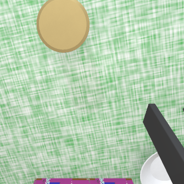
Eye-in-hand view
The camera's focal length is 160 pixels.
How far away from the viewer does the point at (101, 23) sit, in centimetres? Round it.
30
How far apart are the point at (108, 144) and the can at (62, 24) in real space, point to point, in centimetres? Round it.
30
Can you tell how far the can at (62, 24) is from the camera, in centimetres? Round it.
19
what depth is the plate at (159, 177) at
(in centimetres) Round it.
42
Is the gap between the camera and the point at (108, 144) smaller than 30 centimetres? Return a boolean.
false
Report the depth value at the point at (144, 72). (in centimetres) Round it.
34
